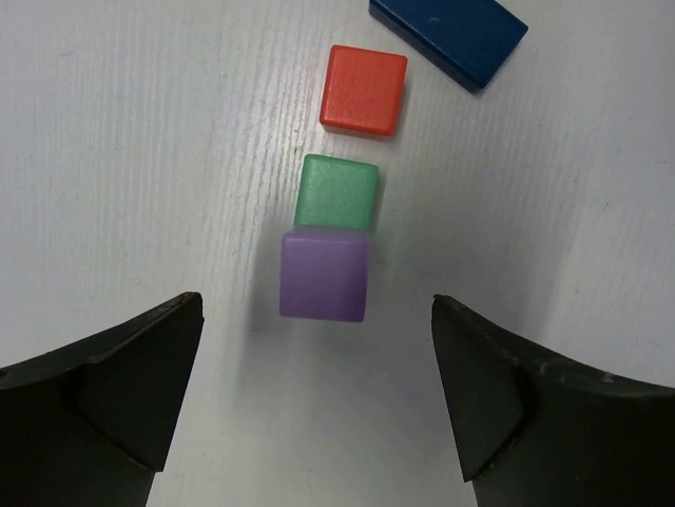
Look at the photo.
Can you tell how far point 599,323 is from the camera (inches)?
=> 7.8 inches
Is point 199,305 or is point 638,26 the farther one from the camera?
=> Point 638,26
Let me know the depth of point 645,23. Report lengths in inches.
=> 6.9 inches
distance camera point 589,383
Report lengths in inches.
=> 2.8 inches
How far away does point 345,437 sit from the point where this was shot (inches)?
=> 8.5 inches
Give an estimate of the distance between point 345,437 and point 589,383. Report lengths in inches.
=> 6.5 inches
